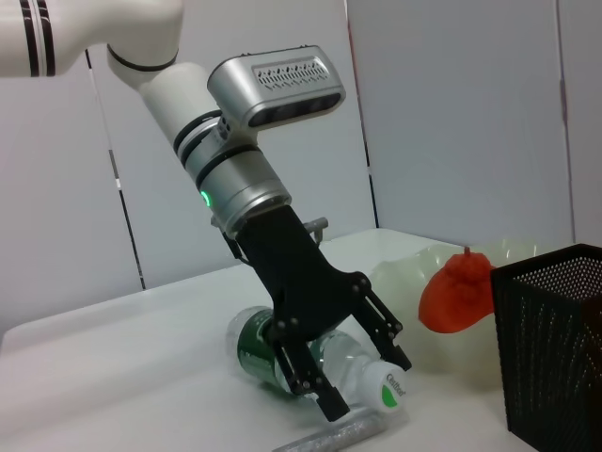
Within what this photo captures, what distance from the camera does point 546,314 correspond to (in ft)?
1.01

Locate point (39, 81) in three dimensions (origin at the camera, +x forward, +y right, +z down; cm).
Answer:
(79.1, -36.8, -20.1)

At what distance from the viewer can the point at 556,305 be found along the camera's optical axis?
299 millimetres

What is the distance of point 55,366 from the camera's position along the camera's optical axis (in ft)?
2.01

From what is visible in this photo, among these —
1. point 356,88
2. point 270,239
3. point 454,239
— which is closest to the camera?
point 270,239

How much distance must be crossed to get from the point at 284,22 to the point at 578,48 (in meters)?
0.47

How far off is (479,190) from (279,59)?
0.46 metres

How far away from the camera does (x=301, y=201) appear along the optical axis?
0.95 meters

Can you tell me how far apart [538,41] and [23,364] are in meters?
0.66

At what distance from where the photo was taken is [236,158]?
1.323 feet

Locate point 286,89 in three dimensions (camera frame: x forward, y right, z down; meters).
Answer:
(0.359, -0.013, -0.086)

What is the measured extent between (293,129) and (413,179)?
0.691 ft

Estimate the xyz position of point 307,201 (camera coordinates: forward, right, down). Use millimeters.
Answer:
(954, 0, -43)

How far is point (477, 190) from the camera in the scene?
75.3cm

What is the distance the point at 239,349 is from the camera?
47.2 cm

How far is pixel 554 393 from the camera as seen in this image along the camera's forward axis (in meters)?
0.32

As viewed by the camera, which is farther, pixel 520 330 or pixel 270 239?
pixel 270 239

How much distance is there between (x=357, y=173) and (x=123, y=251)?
0.40 m

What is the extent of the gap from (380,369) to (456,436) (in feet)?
0.22

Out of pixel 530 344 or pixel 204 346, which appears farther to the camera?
pixel 204 346

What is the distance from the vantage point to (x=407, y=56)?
2.674 ft

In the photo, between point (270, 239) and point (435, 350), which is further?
point (435, 350)

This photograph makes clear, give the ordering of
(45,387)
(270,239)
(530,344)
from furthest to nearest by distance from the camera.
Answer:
(45,387), (270,239), (530,344)
